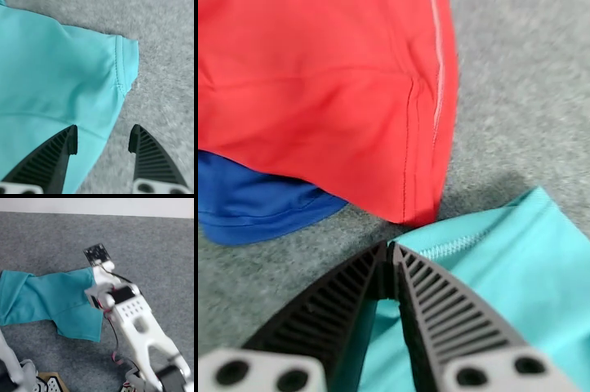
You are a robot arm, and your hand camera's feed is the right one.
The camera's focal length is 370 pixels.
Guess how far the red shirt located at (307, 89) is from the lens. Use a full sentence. The camera sees the red shirt located at (307, 89) at a depth of 199 mm.
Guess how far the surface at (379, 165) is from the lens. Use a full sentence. The camera sees the surface at (379, 165) at a depth of 201 mm.
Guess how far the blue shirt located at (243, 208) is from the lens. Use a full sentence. The camera sees the blue shirt located at (243, 208) at a depth of 193 mm.
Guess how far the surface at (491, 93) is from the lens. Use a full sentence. The camera sees the surface at (491, 93) at a depth of 252 mm.
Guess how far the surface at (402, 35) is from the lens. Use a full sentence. The camera sees the surface at (402, 35) at a depth of 218 mm.
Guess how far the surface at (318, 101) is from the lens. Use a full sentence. The camera sees the surface at (318, 101) at a depth of 200 mm.
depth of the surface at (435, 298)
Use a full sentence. From the viewpoint of this photo, the surface at (435, 298) is 99 mm away.
